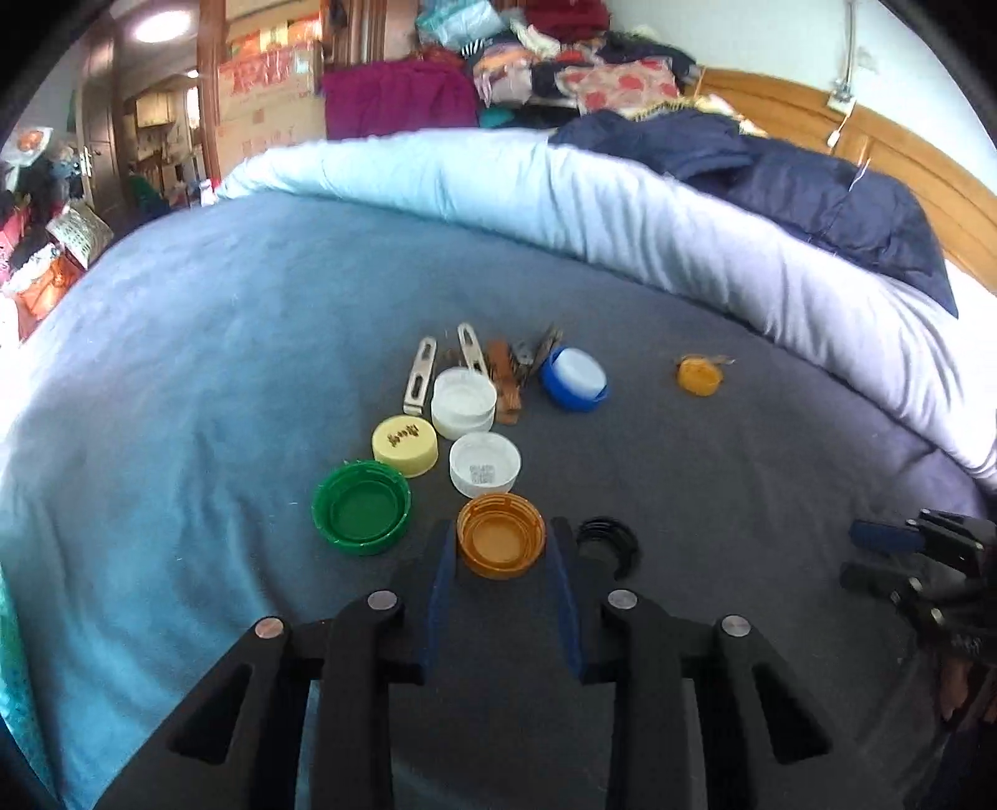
the blue cap at column 575, row 378 or the rolled light quilt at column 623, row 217 in front: The blue cap.
the orange cap at column 500, row 544 or the green cap at column 361, row 516 in front: The orange cap.
the blue cap at column 575, row 378 breadth: 38 millimeters.
the yellow cap at column 404, row 446 distance from viewpoint: 160 millimeters.
